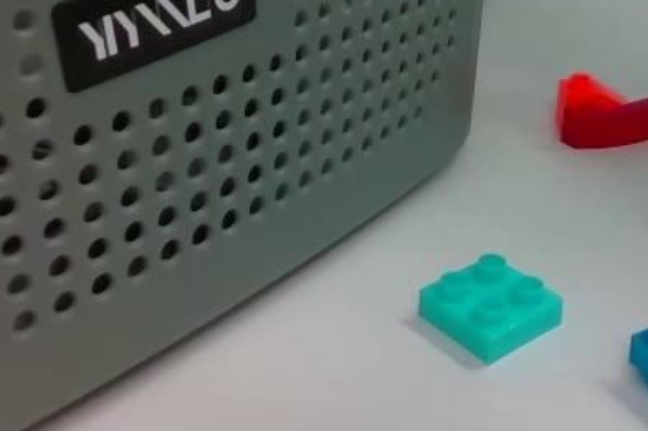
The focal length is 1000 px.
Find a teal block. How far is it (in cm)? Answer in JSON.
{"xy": [491, 306], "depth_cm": 29.6}
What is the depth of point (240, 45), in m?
0.267
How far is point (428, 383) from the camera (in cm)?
28.2
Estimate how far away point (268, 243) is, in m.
0.300
